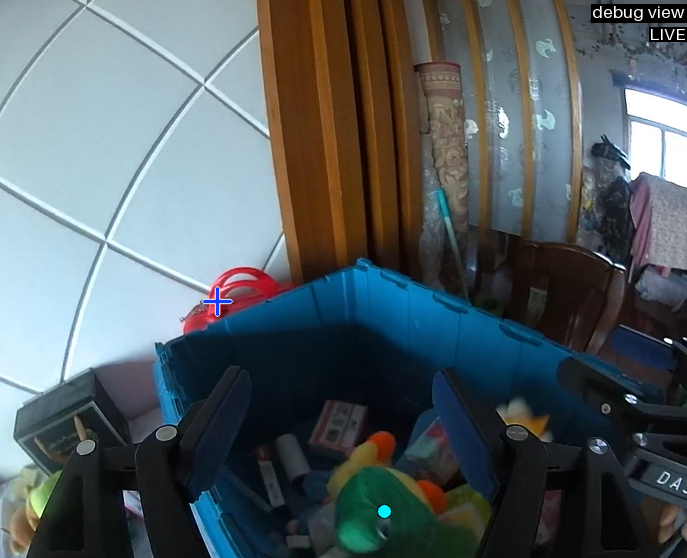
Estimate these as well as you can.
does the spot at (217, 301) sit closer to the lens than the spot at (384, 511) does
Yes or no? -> No.
